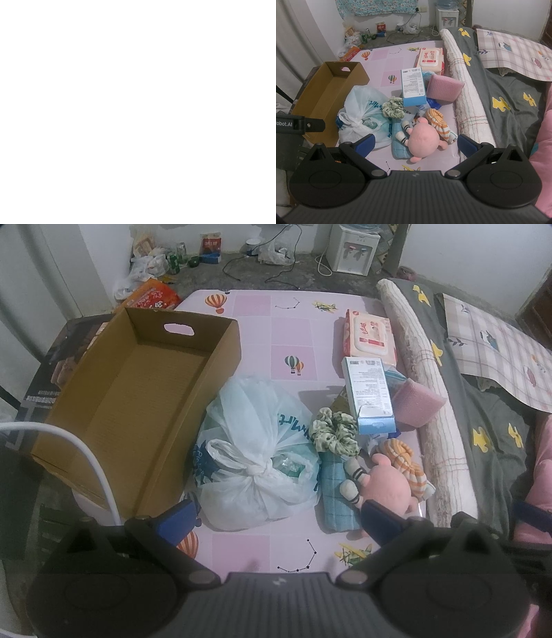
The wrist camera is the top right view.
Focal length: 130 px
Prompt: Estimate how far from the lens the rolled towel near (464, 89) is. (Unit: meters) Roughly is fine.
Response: That's 0.40 m.

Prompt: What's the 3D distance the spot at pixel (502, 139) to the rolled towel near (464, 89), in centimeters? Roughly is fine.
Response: The distance is about 21 cm.

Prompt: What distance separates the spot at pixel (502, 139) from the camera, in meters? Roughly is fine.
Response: It's roughly 0.32 m from the lens.

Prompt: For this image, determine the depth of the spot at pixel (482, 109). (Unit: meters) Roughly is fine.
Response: Around 0.38 m.

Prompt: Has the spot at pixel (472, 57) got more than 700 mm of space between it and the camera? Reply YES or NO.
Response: NO

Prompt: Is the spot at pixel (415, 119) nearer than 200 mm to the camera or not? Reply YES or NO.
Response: NO

